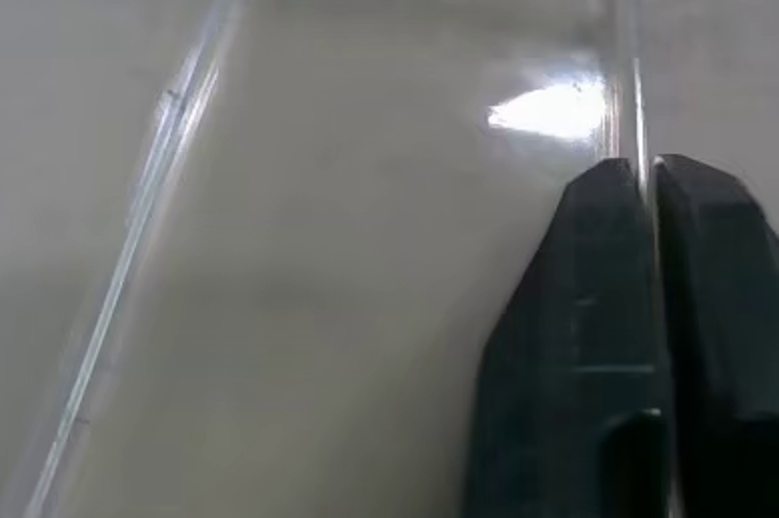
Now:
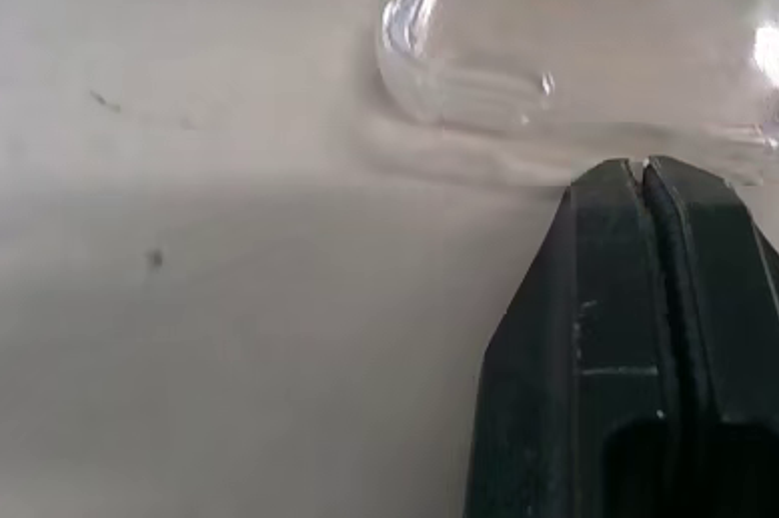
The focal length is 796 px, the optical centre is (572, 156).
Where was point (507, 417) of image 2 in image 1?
on the gripper
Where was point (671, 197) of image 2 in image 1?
on the gripper
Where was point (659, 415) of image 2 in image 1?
on the gripper
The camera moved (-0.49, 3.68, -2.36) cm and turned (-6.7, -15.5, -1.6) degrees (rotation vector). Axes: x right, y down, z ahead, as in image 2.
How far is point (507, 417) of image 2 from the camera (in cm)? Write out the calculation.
Same point in image 1: it moves with the camera, so can't triangulate
Depth: about 6.0 cm
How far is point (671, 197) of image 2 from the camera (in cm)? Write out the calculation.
Same point in image 1: it moves with the camera, so can't triangulate
Depth: about 8.6 cm
